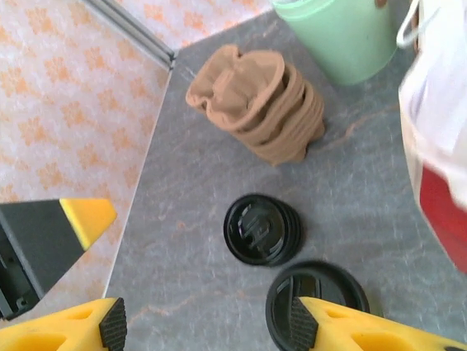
If the photo were mistakenly rotated 180 degrees and then flipped top-to-bottom, which side of centre would the bag at (432, 90) be on, left or right?
A) left
B) right
A
Suppose the black lid at (262, 228) were carried across to the other side of the gripper. Would the gripper then be to the left of it, as the camera sees it?
A) no
B) yes
A
The bag at (432, 90) should sit in the middle of the final image. Adding canvas is not allowed, only trimming: which side, right or left?
A) right
B) left
B
